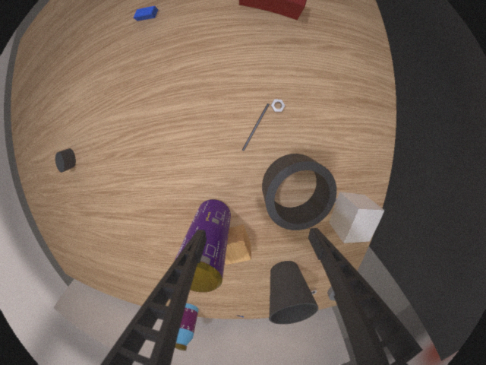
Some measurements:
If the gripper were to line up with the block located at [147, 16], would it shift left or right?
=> The answer is left.
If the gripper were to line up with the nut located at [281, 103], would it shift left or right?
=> The answer is right.
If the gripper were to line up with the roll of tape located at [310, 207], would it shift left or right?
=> The answer is right.
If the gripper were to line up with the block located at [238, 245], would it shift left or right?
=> The answer is left.
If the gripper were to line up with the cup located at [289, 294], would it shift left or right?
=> The answer is right.
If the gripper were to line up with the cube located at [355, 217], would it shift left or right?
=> The answer is right.
